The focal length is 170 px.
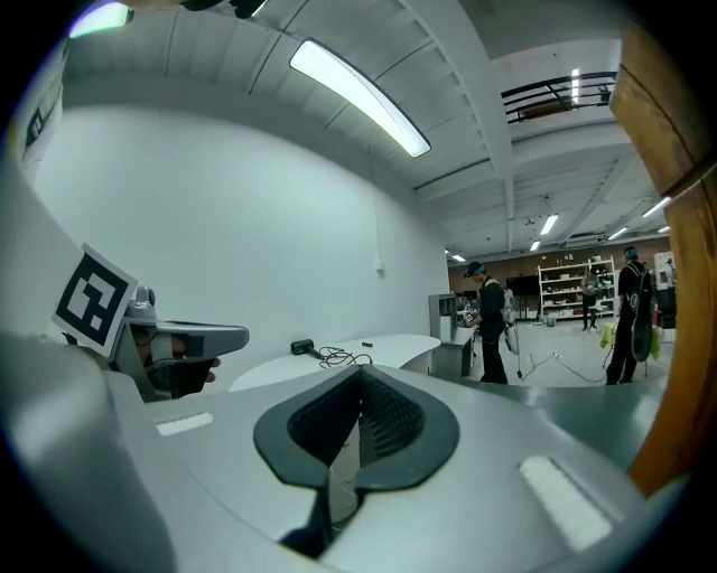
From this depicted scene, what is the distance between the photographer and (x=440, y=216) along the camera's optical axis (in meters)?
2.79

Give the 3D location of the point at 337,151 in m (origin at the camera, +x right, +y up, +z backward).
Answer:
(-0.187, 1.145, -1.252)

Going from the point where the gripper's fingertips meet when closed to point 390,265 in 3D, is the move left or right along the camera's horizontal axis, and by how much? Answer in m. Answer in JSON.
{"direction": "right", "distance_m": 0.302}

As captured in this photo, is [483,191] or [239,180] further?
[483,191]

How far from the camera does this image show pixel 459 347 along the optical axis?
178.1 cm

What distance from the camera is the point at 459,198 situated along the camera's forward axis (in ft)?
7.42

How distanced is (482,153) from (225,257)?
8.276 ft

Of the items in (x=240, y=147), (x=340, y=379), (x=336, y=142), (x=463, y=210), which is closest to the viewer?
(x=340, y=379)

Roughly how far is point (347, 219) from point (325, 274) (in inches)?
19.21

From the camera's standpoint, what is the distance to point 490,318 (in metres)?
1.57

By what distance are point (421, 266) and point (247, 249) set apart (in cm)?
183.5

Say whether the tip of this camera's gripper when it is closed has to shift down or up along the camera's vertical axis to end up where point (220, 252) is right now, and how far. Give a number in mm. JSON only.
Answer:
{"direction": "up", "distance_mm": 200}

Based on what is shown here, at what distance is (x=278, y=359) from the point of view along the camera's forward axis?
2.571 ft

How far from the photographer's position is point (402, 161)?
1666 mm

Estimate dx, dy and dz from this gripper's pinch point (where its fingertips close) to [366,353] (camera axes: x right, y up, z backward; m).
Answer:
(0.049, -0.334, -0.774)

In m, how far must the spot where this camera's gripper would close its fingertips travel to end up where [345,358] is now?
0.78

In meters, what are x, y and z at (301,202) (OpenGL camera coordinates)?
(-0.374, 0.526, -1.010)

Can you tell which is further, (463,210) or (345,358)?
(463,210)

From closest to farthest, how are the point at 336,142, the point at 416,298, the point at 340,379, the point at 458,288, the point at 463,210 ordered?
the point at 340,379
the point at 336,142
the point at 416,298
the point at 463,210
the point at 458,288

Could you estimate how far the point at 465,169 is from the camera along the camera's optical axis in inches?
65.65

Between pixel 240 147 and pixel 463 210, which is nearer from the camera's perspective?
pixel 240 147

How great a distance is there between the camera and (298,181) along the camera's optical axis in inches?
39.30

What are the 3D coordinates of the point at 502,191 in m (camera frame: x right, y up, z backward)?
(2.163, 1.371, -1.910)

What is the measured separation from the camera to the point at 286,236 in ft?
3.04

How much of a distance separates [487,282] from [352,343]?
1688 mm

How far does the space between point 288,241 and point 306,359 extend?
0.67m

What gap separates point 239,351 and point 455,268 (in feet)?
16.37
